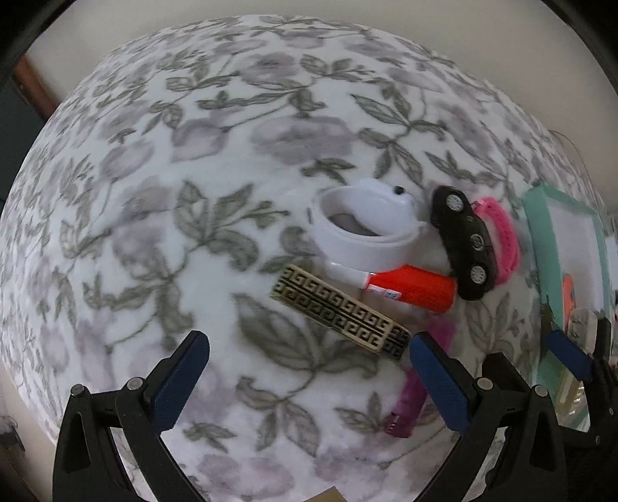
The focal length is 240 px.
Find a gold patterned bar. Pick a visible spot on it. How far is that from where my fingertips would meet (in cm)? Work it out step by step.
Where the fingertips would meet: at (307, 327), depth ≈ 13.1 cm
Gold patterned bar: at (297, 288), depth ≈ 11.9 cm
Ahead = object depth - fingertip depth = 11.9 - 13.1 = -1.2 cm
Right of the fingertips ≈ -0.5 cm
Down from the fingertips ≈ -2.3 cm
Straight-line distance = √(ahead² + right² + down²) = √((-1.2)² + (-0.5)² + (-2.3)²) = 2.6 cm
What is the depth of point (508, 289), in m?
0.139
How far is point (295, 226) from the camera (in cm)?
14.0
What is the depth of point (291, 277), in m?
0.120
